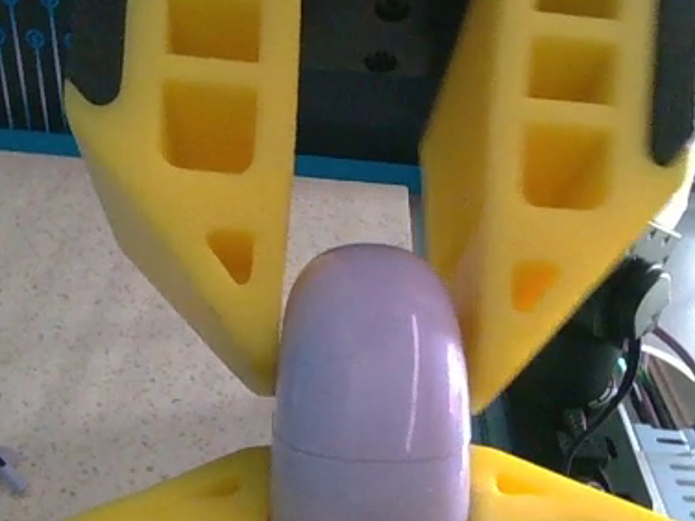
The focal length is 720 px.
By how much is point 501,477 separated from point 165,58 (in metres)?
0.06

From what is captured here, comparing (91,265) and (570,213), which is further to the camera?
(91,265)

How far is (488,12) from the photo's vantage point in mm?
91

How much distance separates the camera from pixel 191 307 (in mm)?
85

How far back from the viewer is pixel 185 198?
7.9cm

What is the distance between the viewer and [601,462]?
15.87 inches

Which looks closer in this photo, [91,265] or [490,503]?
[490,503]

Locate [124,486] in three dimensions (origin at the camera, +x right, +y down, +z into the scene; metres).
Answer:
(-0.117, 0.119, 0.386)

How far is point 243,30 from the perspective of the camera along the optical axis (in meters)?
0.09

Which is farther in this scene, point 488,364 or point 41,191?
point 41,191

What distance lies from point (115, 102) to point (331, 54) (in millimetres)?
72

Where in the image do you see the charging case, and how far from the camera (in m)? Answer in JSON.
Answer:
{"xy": [372, 392], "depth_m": 0.066}

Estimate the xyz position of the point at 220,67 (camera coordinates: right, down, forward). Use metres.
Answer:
(-0.014, -0.022, 0.080)

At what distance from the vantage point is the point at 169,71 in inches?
3.13

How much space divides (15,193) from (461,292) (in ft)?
1.97

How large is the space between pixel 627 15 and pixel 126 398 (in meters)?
0.40

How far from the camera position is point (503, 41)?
8.4 cm

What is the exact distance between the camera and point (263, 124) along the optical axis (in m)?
0.08
